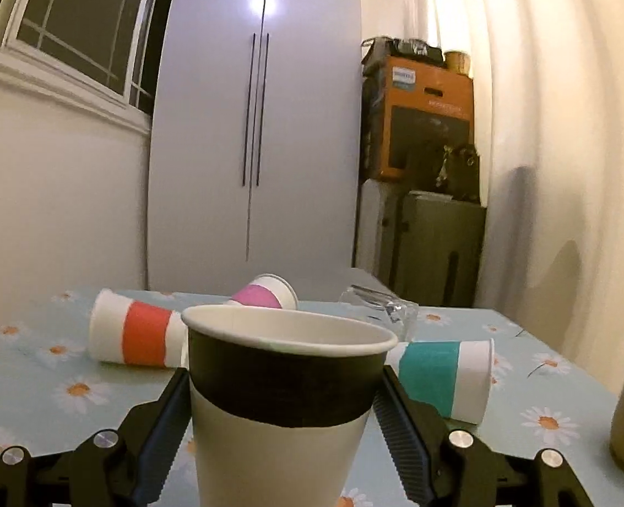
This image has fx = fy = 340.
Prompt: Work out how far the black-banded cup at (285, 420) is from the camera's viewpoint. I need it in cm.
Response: 7.8 centimetres.

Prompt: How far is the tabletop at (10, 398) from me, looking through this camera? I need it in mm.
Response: 181 millimetres.

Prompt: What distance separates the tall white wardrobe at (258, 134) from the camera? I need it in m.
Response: 1.494 metres.

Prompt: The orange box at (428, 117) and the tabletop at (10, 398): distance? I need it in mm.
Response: 1481 millimetres.

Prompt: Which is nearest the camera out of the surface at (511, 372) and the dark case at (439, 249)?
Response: The surface at (511, 372).

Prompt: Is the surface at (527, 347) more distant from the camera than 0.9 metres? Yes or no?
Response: No.

